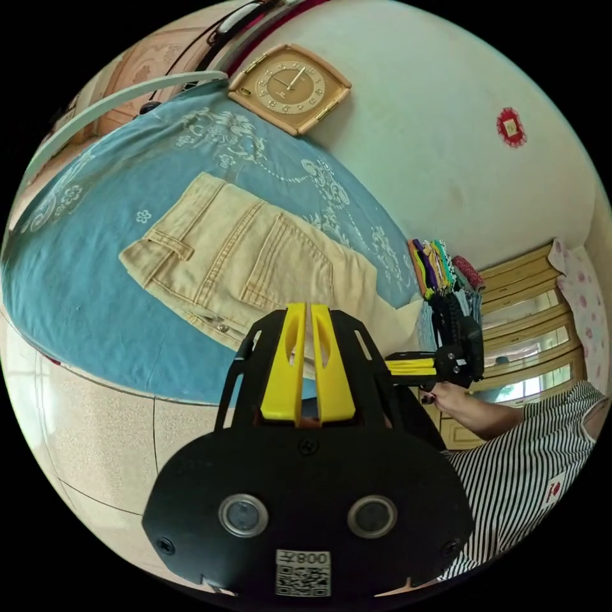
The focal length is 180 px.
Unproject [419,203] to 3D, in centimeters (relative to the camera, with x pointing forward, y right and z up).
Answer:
(86.3, 68.1, 66.4)

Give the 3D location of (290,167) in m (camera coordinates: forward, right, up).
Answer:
(0.409, -0.053, 0.404)

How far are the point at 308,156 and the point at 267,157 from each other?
0.24 metres

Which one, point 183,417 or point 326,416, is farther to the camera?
point 183,417

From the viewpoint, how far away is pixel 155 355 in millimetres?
141

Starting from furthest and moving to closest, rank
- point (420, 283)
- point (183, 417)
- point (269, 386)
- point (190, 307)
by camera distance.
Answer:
point (420, 283) → point (183, 417) → point (190, 307) → point (269, 386)

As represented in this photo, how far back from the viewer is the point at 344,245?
1.567 feet

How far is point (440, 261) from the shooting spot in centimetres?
91.7

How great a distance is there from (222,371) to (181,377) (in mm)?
49

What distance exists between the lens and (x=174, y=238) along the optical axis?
168 millimetres

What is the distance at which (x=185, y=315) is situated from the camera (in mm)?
167

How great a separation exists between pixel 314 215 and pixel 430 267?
0.89 metres

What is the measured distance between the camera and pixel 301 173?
438 mm

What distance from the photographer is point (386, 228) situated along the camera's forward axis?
0.82 meters

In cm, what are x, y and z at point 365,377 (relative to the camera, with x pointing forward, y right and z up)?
(7.4, 2.5, -2.9)

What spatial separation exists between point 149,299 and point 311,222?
14.49 inches

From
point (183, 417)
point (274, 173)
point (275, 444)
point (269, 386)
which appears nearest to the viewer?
point (275, 444)

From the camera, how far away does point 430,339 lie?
0.81 meters

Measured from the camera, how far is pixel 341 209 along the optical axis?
1.748 feet

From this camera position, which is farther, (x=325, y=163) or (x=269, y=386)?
(x=325, y=163)

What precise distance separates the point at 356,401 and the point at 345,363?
0.78 inches

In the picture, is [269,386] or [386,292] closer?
[269,386]

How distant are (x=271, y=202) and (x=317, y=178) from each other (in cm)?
28.9
